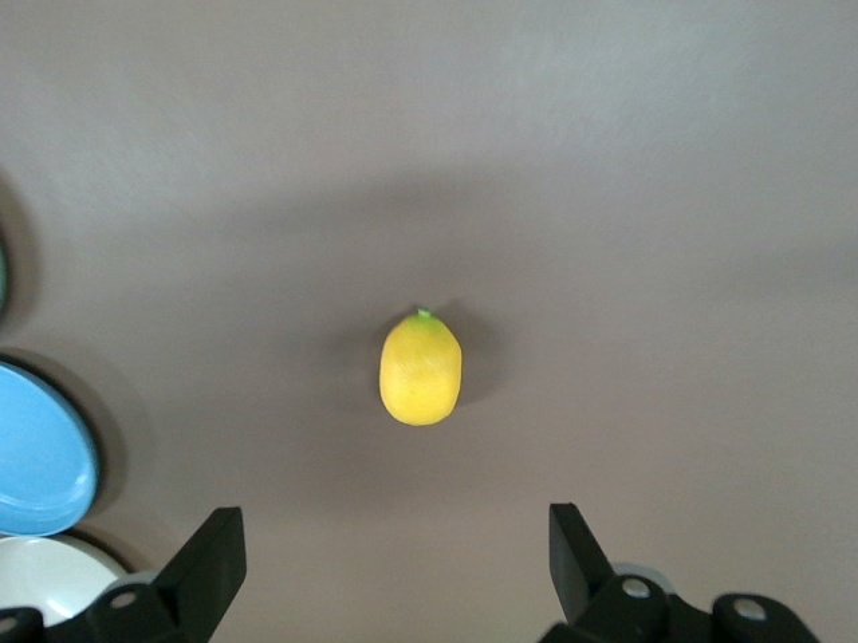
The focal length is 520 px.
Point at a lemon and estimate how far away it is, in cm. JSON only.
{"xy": [421, 354], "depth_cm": 36.7}
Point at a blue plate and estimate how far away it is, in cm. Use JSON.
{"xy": [48, 461], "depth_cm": 51.2}
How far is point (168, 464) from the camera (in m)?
0.503
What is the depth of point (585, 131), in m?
0.352
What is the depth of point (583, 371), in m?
0.412
